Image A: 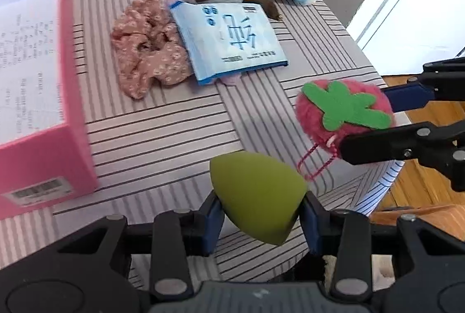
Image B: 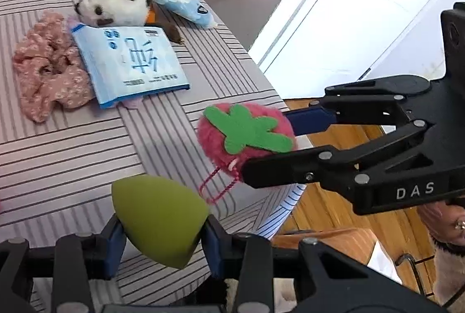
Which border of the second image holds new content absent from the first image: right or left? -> right
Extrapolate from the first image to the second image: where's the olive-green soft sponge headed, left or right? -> left
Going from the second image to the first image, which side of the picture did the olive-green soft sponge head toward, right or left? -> right
